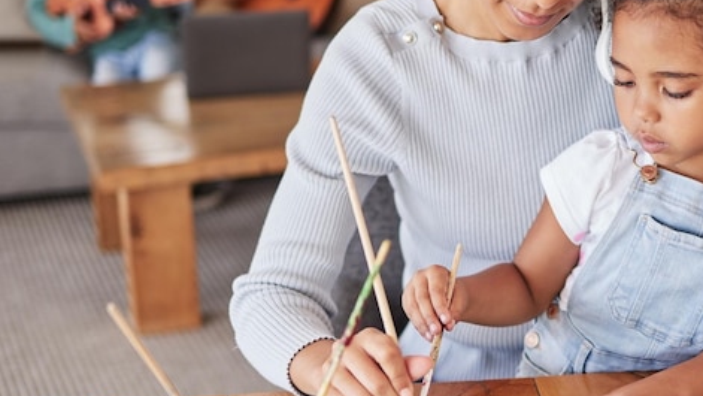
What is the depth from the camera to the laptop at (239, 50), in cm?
313.3
